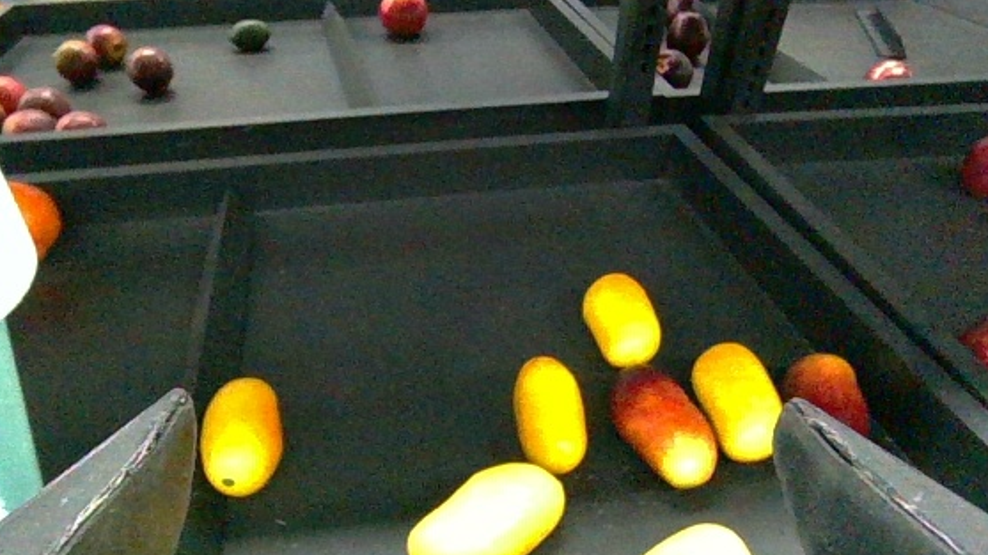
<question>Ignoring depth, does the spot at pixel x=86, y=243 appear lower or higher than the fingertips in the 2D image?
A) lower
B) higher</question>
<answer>B)</answer>
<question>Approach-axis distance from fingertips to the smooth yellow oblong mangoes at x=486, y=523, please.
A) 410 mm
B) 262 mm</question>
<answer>B)</answer>
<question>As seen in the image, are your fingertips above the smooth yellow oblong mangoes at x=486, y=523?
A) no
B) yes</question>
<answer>B)</answer>
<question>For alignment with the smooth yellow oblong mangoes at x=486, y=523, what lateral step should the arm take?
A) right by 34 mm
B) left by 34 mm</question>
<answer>A)</answer>
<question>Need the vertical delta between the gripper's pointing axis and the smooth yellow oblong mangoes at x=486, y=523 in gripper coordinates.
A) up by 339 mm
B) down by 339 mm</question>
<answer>B)</answer>
